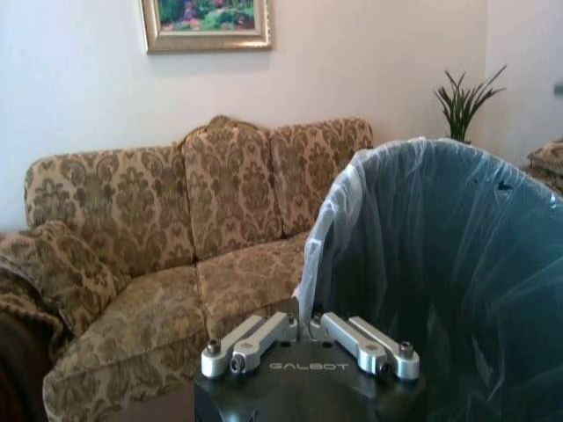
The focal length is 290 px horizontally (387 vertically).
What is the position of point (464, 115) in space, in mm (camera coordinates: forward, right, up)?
(2326, 1495, 604)

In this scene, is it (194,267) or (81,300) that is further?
(194,267)

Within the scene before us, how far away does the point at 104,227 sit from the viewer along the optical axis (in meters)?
1.430

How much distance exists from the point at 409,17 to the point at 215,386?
2.746 m

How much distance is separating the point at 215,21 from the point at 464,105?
6.679 ft

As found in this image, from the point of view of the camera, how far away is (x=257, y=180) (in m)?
1.717

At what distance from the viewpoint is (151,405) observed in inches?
26.15

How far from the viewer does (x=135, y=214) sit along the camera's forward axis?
1483 millimetres

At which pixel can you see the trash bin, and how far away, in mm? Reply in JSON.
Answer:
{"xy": [439, 281], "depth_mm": 277}

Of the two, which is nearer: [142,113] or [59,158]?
[59,158]

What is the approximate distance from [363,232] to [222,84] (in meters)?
1.807

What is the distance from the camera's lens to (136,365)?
3.222 ft

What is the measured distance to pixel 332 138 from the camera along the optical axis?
1.859 m

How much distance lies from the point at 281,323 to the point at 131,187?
151.9 cm

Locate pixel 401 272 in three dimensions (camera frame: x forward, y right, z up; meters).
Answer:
(0.279, 0.116, -0.044)

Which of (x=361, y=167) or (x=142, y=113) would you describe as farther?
(x=142, y=113)

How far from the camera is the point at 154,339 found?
3.318ft

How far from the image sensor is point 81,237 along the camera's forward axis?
1.389m
